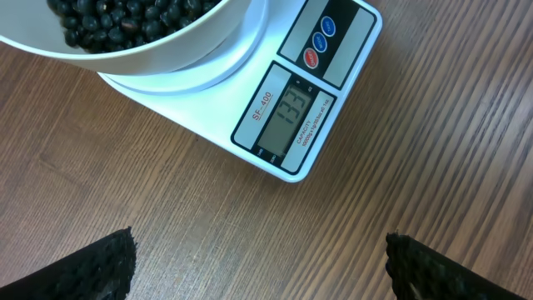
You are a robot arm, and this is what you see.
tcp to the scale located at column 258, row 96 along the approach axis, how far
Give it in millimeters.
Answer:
125 millimeters
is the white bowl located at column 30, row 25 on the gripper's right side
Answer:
No
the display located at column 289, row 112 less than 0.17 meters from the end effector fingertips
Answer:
Yes
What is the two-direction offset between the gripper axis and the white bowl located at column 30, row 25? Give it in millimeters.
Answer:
131 millimeters left, 69 millimeters up
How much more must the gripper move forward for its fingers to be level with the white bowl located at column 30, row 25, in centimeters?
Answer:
9.3 centimeters
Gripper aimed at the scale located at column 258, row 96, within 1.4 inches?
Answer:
Yes
